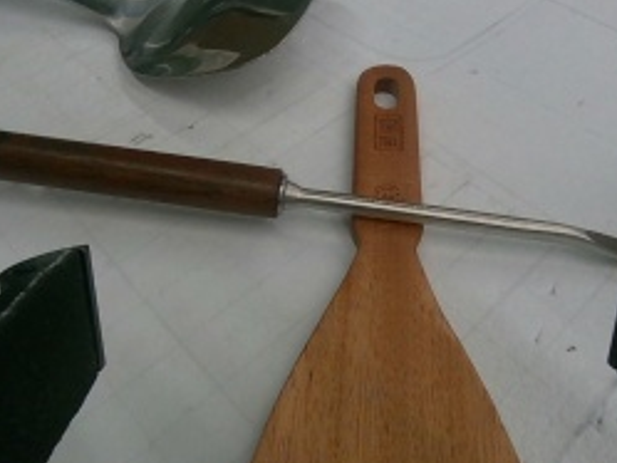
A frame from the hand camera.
Please give distance of point (231, 246) from the wooden spatula at (385, 365). Use inches.
2.7
Point (192, 404): more than 4 inches from the lens or not? Reply YES or NO.
YES
Depth of the wooden spatula at (385, 365) from the viewer? Use inches.
6.1
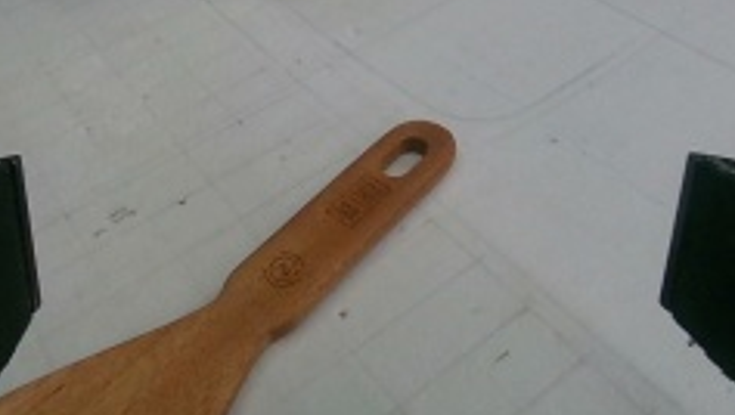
Please give distance of point (4, 413) from the flat wooden rice paddle at (240, 326). Use inches.
2.6
The flat wooden rice paddle at (240, 326): more than 20 inches from the lens or not? Reply YES or NO.
NO
Depth of point (144, 391) from the viewer? Use inches.
6.9
